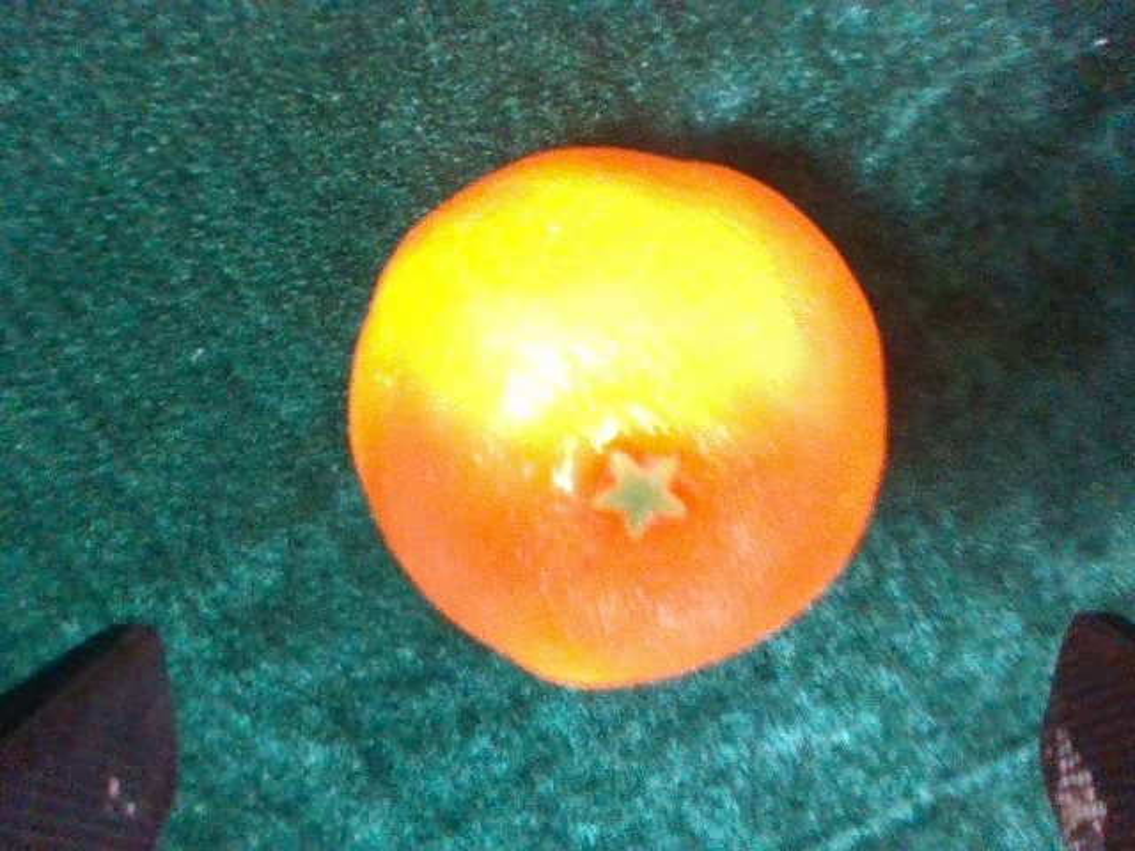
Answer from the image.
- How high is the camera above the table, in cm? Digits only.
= 17.6
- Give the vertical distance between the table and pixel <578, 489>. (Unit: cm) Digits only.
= 5.6
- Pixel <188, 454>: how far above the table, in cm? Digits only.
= 0.0
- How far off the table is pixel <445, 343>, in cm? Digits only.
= 4.6
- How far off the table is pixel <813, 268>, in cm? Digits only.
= 4.2
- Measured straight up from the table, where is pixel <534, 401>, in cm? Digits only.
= 5.3
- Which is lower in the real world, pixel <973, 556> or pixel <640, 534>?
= pixel <973, 556>
